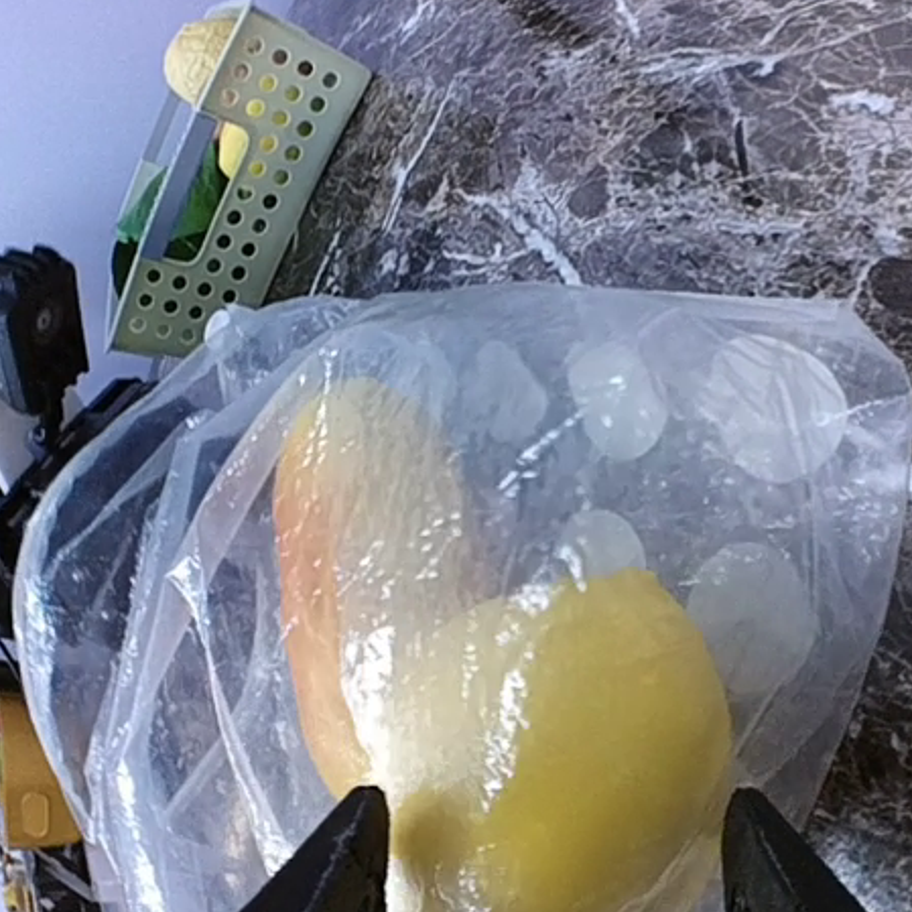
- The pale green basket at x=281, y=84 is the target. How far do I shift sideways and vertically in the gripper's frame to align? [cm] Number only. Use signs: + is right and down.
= (-14.1, -13.6)
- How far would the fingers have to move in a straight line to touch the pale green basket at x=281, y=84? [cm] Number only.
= 35.3
